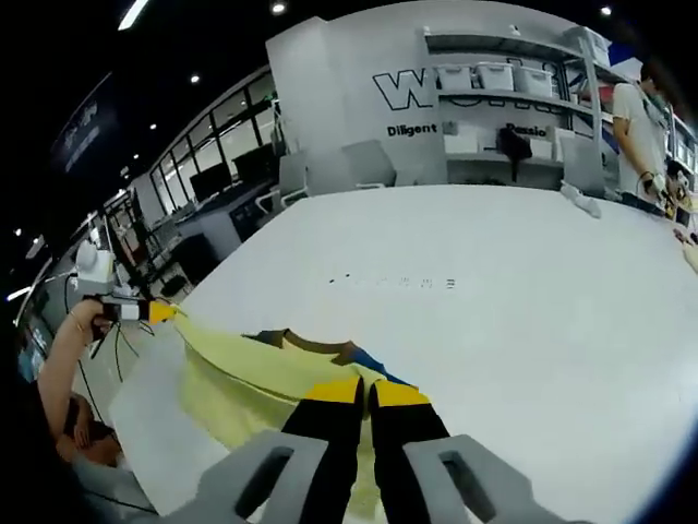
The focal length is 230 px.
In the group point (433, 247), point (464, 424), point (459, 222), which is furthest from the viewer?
point (459, 222)

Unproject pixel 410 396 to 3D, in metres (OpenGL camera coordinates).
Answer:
(0.021, -0.052, -0.087)

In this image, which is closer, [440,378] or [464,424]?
[464,424]

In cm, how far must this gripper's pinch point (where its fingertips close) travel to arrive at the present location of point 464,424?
16.2

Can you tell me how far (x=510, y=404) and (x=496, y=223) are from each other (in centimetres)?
46.2

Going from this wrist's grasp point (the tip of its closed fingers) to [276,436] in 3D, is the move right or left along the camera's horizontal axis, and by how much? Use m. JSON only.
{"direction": "left", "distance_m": 0.039}

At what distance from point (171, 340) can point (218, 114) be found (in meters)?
4.35

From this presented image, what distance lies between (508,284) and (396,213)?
41.0cm

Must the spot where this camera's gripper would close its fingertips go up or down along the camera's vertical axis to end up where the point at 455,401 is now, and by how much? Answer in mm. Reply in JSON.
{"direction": "down", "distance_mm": 91}

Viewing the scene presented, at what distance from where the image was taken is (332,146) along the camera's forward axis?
2.21m

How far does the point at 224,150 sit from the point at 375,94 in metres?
2.93

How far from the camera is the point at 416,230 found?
1.825ft

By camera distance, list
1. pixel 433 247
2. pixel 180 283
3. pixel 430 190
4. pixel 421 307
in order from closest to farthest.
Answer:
pixel 421 307, pixel 433 247, pixel 430 190, pixel 180 283

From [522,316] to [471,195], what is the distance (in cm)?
53.2

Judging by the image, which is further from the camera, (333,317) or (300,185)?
(300,185)

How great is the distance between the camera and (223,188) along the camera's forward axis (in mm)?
2372

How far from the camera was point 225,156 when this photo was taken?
3206 millimetres

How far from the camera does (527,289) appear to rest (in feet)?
1.04

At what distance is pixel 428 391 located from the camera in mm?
240

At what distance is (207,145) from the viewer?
314.6 cm

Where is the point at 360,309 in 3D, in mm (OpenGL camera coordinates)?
(-2, -59, -379)

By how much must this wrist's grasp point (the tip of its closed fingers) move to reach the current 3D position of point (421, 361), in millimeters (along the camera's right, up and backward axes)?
(66, -58, -147)

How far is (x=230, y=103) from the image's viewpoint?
261.1cm

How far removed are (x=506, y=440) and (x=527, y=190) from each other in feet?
2.77

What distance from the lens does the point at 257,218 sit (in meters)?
2.08

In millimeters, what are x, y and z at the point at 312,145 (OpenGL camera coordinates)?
(-537, 1392, -2183)

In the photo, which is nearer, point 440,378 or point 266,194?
point 440,378
